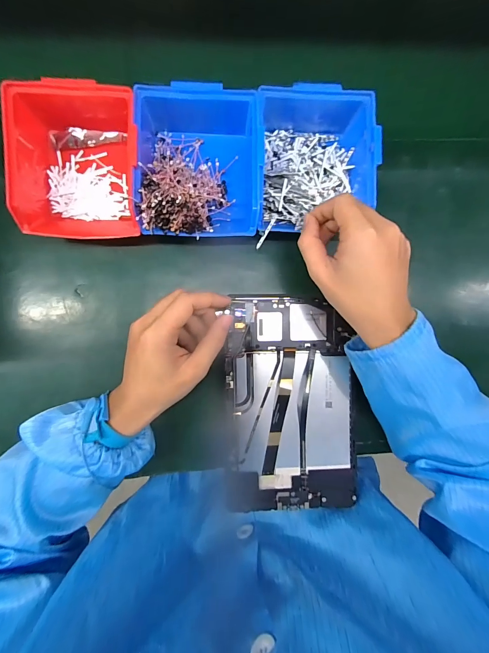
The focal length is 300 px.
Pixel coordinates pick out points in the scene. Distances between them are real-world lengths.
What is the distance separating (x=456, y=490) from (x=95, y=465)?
1.130 feet

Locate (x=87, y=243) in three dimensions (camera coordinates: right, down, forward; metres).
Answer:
(-0.182, -0.097, 0.349)

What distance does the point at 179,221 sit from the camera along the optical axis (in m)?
0.308

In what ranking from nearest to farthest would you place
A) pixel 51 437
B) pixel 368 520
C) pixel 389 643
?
pixel 389 643 → pixel 51 437 → pixel 368 520

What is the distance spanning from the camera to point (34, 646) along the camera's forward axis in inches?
8.52

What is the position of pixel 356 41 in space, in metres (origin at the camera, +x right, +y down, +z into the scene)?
(0.268, -0.683, 0.723)

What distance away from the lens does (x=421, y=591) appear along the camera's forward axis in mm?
258

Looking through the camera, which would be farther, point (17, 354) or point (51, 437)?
point (17, 354)

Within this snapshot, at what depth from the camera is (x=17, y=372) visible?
0.350 m

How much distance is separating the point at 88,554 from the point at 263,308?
0.298 metres

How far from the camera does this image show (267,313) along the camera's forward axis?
345 millimetres

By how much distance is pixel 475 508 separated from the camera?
0.282 meters

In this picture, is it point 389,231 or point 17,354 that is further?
point 17,354

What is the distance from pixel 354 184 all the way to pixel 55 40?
66.9 centimetres

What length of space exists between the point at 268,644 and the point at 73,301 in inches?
14.28

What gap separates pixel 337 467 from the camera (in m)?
0.354

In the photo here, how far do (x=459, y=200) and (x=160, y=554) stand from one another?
55.9 centimetres

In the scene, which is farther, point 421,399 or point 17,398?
point 17,398

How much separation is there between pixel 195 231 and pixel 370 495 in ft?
1.193

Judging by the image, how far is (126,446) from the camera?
0.305 meters

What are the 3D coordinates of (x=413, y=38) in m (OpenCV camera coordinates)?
(0.384, -0.653, 0.686)

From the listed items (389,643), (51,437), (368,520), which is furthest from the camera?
(368,520)

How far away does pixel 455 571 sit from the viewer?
256 mm
